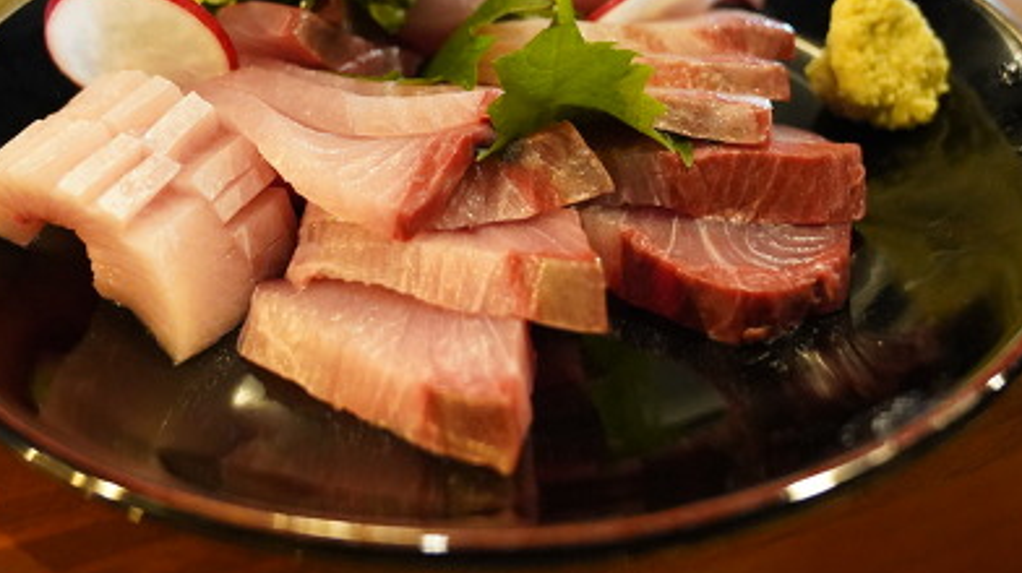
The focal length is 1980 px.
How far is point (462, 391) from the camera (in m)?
0.326
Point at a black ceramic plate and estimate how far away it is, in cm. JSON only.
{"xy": [595, 405], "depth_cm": 34.1}
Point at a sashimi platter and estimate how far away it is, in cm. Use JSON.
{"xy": [491, 209], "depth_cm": 36.3}
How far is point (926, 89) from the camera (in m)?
0.400
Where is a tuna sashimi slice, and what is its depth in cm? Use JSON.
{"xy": [467, 266], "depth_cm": 35.3}
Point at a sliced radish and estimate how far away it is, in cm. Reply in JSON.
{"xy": [134, 29], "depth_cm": 40.2}
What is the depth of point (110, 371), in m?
0.347
